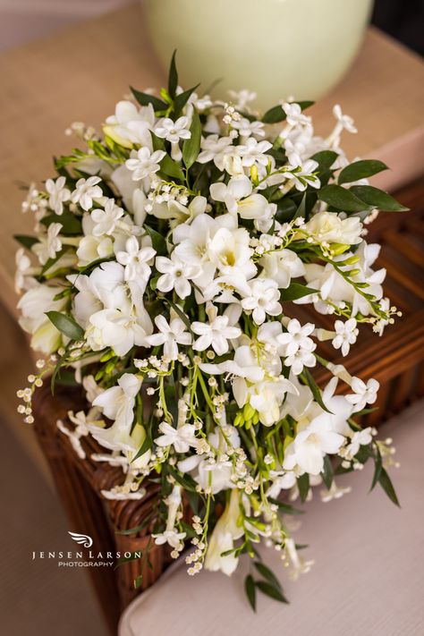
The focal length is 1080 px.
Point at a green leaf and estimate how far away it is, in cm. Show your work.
Location: (377, 199)
Edge pixels: (350, 188), (406, 210)
Span in the image = sqrt((406 - 350)**2 + (210 - 188)**2) = 60 px
Physical span ~ 4.2 cm
Depth = focal length * physical span / span in the image = 1080 * 4.2 / 60 = 75.6 cm
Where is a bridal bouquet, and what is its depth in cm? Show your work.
Location: (208, 312)
Edge pixels: (173, 62), (253, 603)
Span in the image = sqrt((253 - 173)**2 + (603 - 62)**2) = 547 px
Physical span ~ 37.8 cm
Depth = focal length * physical span / span in the image = 1080 * 37.8 / 547 = 74.6 cm
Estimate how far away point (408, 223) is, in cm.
97.2
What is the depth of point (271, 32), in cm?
93.0
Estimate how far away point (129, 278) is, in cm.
70.1
